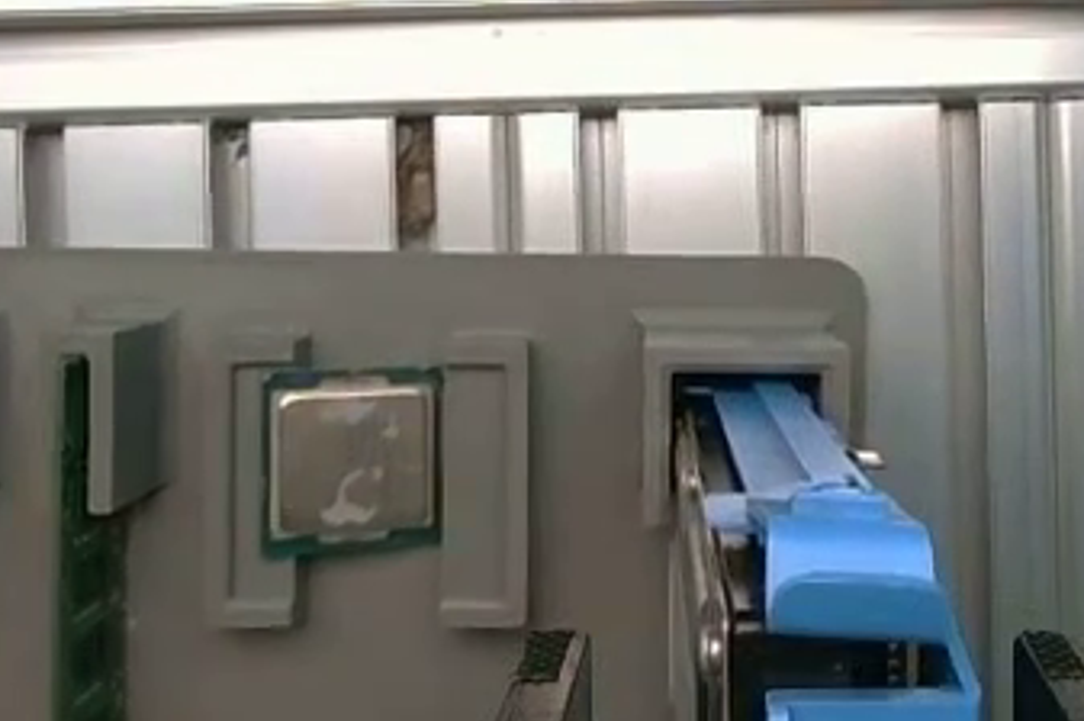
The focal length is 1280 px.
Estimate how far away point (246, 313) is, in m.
0.27
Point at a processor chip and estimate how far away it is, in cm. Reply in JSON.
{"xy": [352, 432], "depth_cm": 25.9}
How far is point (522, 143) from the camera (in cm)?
27.9
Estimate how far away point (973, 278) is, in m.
0.28
